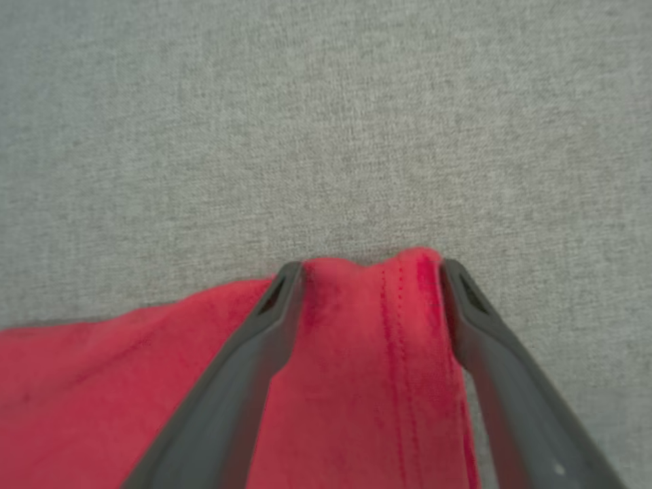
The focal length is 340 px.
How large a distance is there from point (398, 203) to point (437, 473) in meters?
0.081

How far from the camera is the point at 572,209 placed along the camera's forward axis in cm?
9.8

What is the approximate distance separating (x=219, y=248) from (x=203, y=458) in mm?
67

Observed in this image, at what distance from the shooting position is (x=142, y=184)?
11.9cm

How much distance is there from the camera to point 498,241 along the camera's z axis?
10.0 centimetres

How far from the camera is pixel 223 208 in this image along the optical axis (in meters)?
0.114

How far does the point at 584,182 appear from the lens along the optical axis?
98mm

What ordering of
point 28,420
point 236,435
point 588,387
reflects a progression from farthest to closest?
point 28,420 → point 588,387 → point 236,435

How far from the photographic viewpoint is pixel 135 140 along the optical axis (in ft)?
0.398

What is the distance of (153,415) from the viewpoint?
10.9 centimetres

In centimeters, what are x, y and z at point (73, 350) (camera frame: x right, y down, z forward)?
(-8.2, 3.5, 11.5)

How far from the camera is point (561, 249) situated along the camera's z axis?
9.7cm

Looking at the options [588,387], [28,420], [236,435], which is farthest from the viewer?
[28,420]

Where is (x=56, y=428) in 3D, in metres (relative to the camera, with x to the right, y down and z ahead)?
(-0.088, 0.061, 0.115)

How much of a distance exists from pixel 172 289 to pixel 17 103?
0.097 meters

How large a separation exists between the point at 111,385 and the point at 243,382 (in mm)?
70

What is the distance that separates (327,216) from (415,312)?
0.041 m

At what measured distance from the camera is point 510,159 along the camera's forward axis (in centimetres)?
10.2

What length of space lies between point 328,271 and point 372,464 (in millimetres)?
59

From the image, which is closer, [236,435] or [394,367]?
[236,435]

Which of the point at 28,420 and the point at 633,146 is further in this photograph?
the point at 28,420

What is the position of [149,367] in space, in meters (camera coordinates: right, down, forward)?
(-0.056, 0.039, 0.111)

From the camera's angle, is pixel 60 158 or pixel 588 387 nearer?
pixel 588 387
